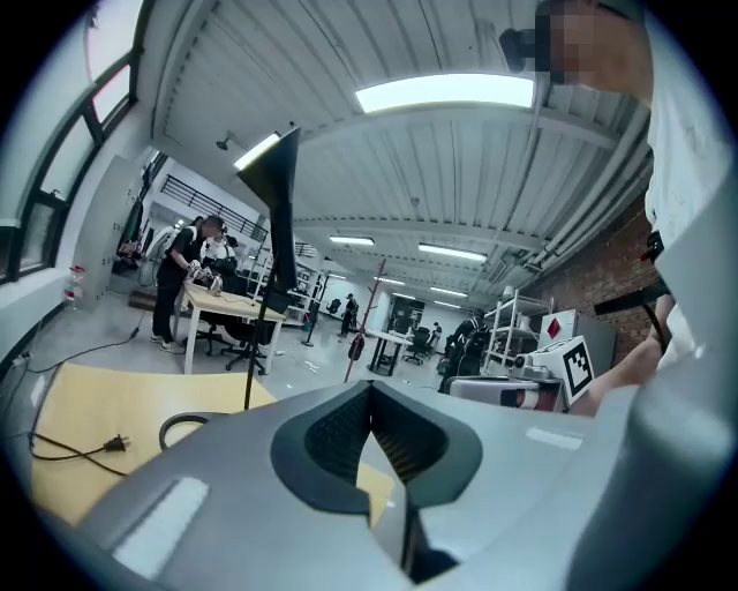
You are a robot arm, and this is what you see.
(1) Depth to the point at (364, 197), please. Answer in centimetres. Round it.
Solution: 272 centimetres.
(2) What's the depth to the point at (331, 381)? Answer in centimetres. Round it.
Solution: 232 centimetres.
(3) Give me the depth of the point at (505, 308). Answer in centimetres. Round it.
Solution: 264 centimetres.
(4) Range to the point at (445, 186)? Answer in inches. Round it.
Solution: 76 inches.
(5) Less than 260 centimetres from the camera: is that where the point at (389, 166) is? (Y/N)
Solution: Y.
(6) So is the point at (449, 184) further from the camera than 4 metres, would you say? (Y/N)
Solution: N.
